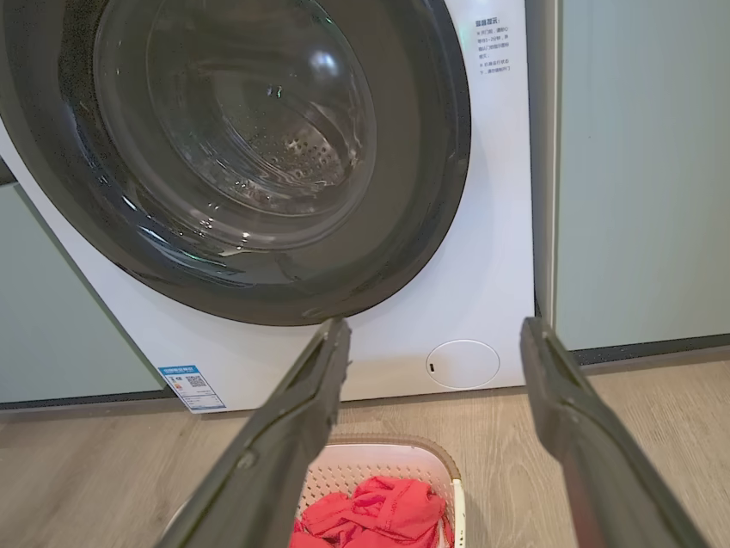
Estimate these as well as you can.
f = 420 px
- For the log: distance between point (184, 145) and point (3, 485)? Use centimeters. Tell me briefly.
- 75.3 centimeters
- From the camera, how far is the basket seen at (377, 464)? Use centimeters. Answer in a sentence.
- The depth is 52.2 centimeters.
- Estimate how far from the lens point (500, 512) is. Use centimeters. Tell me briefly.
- Around 54.2 centimeters.
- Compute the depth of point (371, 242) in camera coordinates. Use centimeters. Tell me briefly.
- 50.1 centimeters or so.
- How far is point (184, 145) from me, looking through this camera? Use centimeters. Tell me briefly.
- Approximately 52.3 centimeters.
